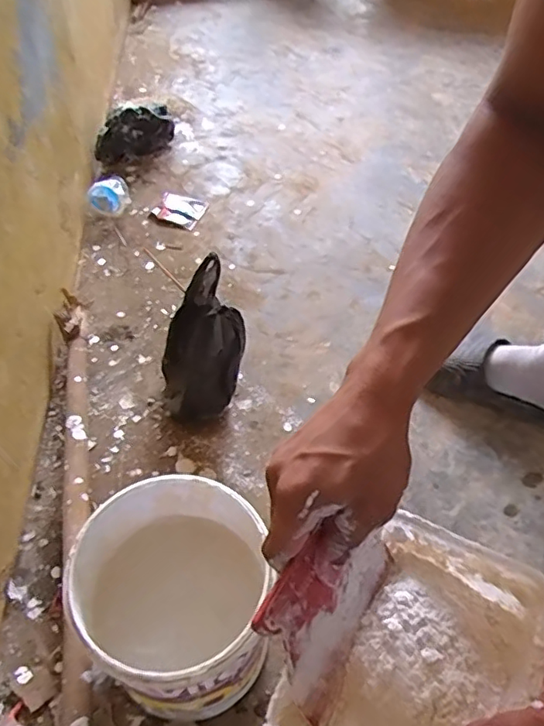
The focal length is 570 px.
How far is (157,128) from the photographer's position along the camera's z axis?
1.209 m

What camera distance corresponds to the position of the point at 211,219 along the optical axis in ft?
3.607

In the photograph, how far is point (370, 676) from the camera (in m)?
0.373

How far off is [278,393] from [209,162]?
634mm

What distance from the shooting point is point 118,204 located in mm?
1080

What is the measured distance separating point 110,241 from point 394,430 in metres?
0.834

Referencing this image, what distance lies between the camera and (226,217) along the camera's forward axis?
1104 millimetres

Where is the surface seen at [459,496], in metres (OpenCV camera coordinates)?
(0.235, 0.168, 0.737)

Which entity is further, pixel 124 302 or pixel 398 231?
pixel 398 231

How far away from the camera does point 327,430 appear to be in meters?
0.347

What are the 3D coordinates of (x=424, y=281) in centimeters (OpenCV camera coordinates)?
(9.5, -5.2, 36.7)

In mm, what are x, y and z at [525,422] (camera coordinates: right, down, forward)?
(345, 82, 809)

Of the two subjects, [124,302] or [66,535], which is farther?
[124,302]

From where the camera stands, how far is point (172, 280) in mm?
991

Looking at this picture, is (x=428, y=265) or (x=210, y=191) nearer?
(x=428, y=265)

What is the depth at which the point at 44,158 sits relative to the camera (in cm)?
86.3

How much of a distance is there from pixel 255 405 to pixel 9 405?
0.332m

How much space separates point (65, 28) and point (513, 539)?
1.129 metres

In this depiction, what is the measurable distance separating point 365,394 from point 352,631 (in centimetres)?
16.7

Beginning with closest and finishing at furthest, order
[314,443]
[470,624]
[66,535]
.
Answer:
[314,443], [470,624], [66,535]

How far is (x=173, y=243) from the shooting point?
1055 mm

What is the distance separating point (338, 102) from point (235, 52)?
380mm

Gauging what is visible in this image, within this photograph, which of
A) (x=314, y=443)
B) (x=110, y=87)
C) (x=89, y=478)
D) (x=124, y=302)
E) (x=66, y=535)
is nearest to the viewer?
(x=314, y=443)
